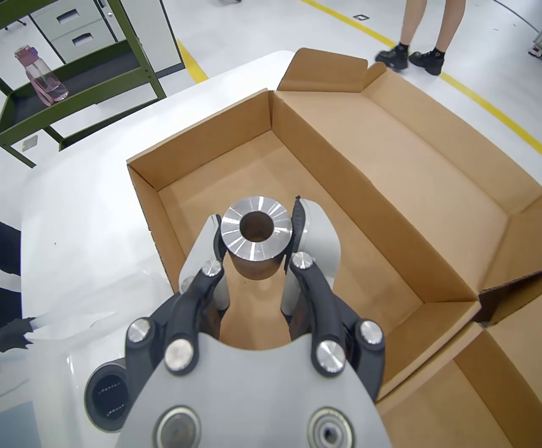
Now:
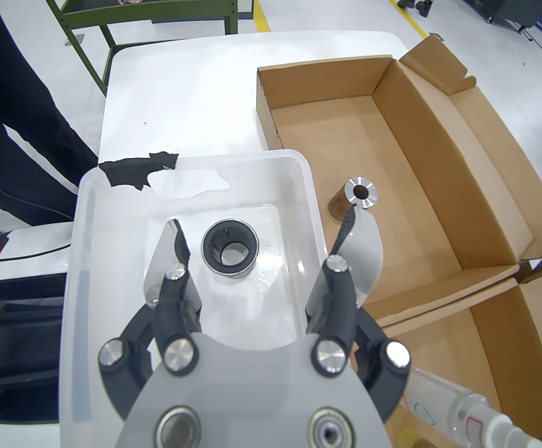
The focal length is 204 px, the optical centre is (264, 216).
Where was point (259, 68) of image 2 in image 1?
[128, 161]
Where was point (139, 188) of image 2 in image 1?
[26, 344]
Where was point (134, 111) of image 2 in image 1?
[45, 232]
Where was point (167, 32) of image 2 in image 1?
[111, 108]
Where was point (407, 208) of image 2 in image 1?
hidden
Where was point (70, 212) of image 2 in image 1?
hidden
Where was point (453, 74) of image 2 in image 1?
[353, 70]
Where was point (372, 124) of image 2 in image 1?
[279, 162]
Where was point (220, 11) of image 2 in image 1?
[138, 80]
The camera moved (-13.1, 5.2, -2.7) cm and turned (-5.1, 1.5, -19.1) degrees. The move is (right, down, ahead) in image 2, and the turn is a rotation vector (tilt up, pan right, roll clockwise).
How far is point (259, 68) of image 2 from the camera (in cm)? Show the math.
Match in image 1: (128, 161)
Lens distortion: small
Corrected for the turn = (128, 161) rotated by (5.1, -1.5, 19.1) degrees = (145, 95)
Shift in x = 145 - 259 = -114 px
Pixels from centre = 145 - 264 = -119 px
Depth = (focal length * move right - pixels from centre * move ahead) / shift = (204 * (-13.1) - (-119) * (-2.7)) / (-114) = (-2672.4 - 321.3) / (-114) = -2993.7 / (-114) = 26.3 cm
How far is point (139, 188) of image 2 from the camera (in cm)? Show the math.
Match in image 1: (26, 344)
Lens distortion: too large to triangulate
Estimated depth ~ 19.4 cm
